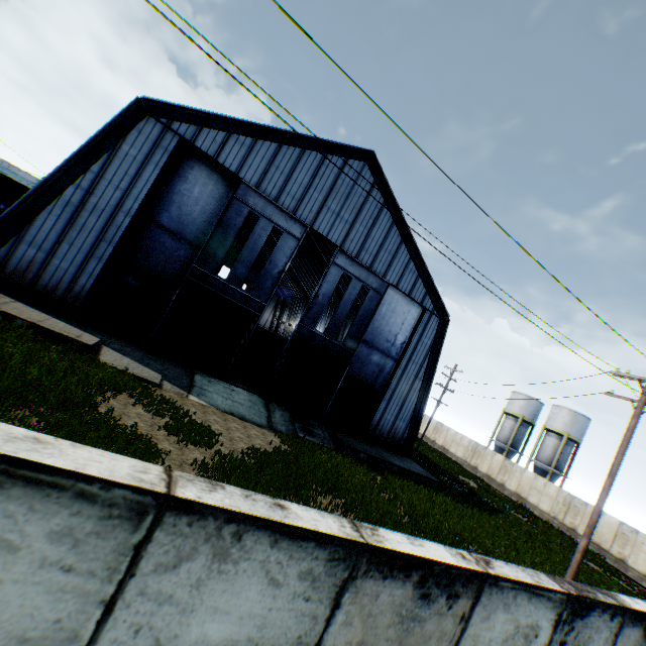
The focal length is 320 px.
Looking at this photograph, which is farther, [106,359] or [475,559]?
[106,359]

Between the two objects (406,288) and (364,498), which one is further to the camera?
(406,288)

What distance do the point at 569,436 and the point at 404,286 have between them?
1312 inches

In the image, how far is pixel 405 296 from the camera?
23266mm

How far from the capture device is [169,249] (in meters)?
17.5

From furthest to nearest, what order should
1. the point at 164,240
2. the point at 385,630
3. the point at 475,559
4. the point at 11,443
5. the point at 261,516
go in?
the point at 164,240 > the point at 475,559 > the point at 385,630 > the point at 261,516 > the point at 11,443

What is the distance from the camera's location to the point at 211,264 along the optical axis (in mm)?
17797

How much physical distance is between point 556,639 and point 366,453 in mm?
17169

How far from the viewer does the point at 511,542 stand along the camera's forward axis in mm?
17375

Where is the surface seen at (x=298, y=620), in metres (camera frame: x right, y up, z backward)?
(-0.14, -1.66, -1.80)

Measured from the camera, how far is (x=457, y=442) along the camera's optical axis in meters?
43.7

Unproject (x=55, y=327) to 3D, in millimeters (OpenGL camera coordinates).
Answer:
(-10844, -184, -13070)

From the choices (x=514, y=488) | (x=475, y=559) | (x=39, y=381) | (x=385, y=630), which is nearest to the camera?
(x=385, y=630)

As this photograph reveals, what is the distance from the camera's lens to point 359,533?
6.52 feet

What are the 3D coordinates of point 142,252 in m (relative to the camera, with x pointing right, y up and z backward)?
(-9.48, 3.69, -17.00)

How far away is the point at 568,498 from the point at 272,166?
130ft

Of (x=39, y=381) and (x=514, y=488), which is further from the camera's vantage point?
(x=514, y=488)

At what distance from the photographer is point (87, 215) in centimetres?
1551

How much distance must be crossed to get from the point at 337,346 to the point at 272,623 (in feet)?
64.7

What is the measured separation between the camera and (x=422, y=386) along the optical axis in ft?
81.6

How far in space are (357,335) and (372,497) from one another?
10.5 meters

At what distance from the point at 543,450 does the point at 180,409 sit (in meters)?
45.3

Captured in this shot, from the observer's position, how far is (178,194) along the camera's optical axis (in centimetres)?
1734
